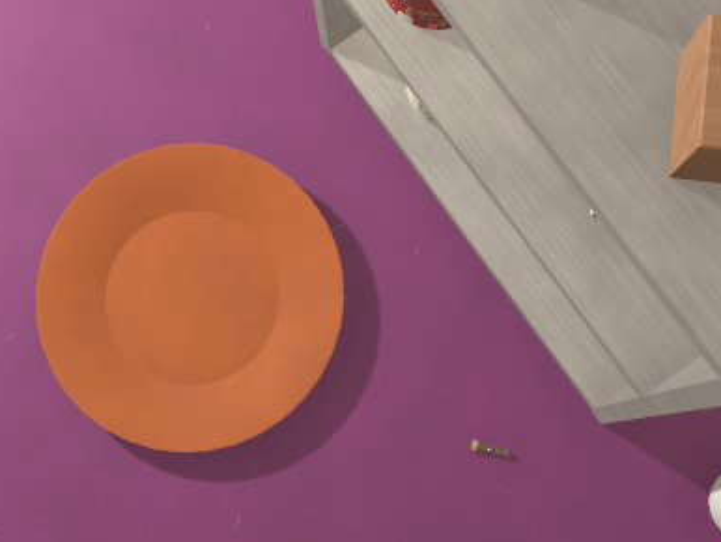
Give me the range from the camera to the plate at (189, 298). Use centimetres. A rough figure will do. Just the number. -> 97
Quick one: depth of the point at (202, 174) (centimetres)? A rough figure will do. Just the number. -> 97
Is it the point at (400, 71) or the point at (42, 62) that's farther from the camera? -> point at (42, 62)
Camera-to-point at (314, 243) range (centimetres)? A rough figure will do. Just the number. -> 96
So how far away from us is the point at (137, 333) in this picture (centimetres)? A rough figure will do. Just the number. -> 97
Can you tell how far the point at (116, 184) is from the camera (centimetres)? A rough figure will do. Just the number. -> 97
